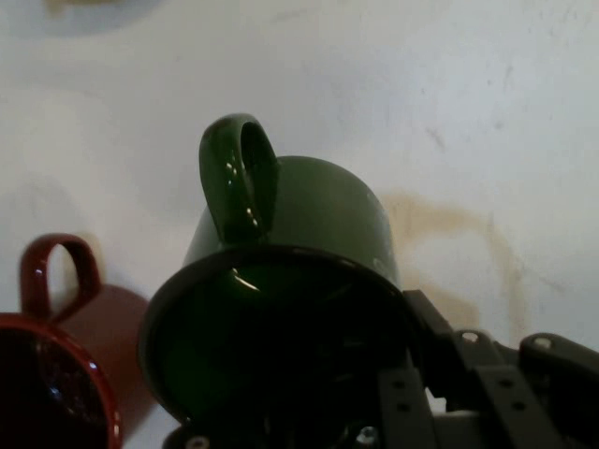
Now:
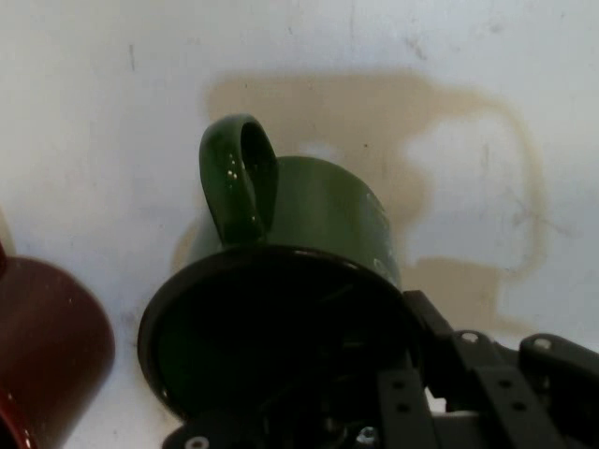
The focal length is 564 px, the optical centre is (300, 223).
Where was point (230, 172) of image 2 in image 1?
moved
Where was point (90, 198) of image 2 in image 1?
[172, 240]
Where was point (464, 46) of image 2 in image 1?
[473, 136]
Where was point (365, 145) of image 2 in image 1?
[394, 208]
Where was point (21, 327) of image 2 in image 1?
[111, 334]
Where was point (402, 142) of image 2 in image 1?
[424, 207]
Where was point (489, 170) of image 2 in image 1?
[494, 233]
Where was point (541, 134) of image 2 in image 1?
[535, 206]
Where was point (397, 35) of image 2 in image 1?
[421, 125]
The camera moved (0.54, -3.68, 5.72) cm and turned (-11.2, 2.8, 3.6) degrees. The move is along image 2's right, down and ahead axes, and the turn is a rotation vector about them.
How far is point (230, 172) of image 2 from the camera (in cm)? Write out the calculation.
Match in image 1: it moved, so can't triangulate
Estimated depth ≈ 13.5 cm
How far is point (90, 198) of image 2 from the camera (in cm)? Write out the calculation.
Match in image 1: (172, 240)
Lens distortion: small
Corrected for the turn = (172, 240) rotated by (11.2, -2.8, -3.6) degrees = (139, 138)
Parallax in y = 138 - 198 = -60 px
Pixels from centre = 138 - 223 = -85 px
Depth = (focal length * move down - pixels from centre * move ahead) / parallax = (564 * (-3.68) - (-85) * 5.72) / (-60) = (-2075.52 - (-486.2)) / (-60) = -1589.32 / (-60) = 26.5 cm
